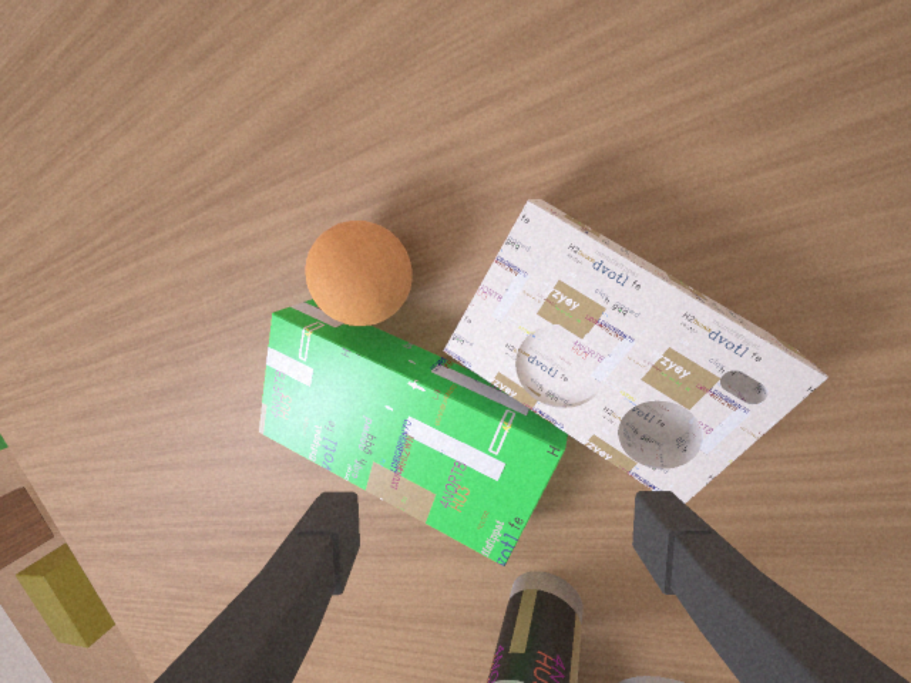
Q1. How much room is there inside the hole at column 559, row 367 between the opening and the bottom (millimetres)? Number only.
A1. 4

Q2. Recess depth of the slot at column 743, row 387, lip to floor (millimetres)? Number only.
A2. 12

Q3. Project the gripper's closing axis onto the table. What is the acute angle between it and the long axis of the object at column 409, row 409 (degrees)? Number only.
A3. 18

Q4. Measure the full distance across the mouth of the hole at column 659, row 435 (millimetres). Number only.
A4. 36

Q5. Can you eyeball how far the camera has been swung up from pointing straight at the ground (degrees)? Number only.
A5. 28

